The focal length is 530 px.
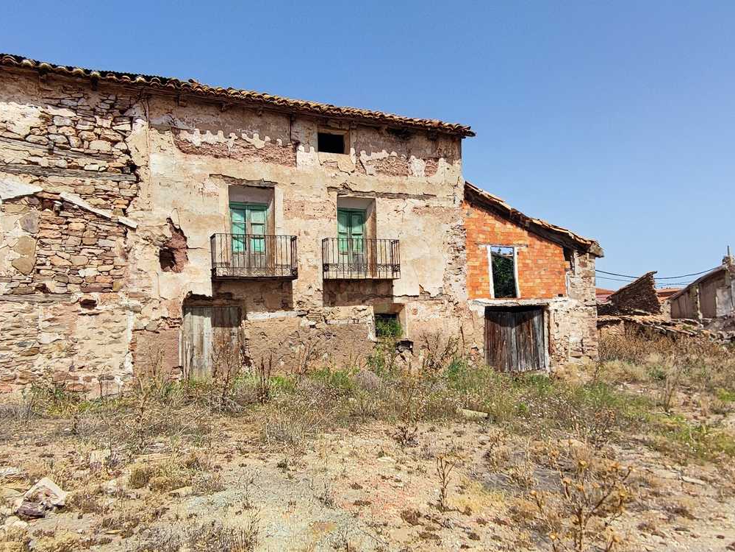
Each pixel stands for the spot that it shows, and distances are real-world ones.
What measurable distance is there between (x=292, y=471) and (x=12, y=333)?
6.32 m

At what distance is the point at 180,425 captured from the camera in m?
7.27

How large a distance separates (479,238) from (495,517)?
931cm

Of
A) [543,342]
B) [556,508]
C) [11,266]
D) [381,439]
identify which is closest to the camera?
[556,508]

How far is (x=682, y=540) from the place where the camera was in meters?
4.52

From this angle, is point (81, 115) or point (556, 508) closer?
point (556, 508)

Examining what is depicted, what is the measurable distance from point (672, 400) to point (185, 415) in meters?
8.75

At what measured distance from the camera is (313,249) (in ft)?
38.1

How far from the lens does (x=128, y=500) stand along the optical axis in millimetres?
4838

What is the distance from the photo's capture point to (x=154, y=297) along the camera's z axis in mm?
10106

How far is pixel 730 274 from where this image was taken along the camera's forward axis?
1944 cm

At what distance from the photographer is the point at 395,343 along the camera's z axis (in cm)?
1232

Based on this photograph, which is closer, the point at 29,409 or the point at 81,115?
the point at 29,409

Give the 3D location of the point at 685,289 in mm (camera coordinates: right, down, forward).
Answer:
(12921, 552, 21647)

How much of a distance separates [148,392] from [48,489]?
10.3ft

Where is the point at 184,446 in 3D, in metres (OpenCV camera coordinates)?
(-2.25, 2.08, 6.51)

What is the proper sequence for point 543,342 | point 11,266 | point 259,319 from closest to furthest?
point 11,266, point 259,319, point 543,342

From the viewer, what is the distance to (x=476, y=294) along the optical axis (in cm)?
1320

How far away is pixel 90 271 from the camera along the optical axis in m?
9.70

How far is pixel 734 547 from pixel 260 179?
9649 millimetres

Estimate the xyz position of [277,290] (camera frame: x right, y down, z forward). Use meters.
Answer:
(-1.91, 0.30, 11.28)

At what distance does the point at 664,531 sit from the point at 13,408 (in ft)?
28.6
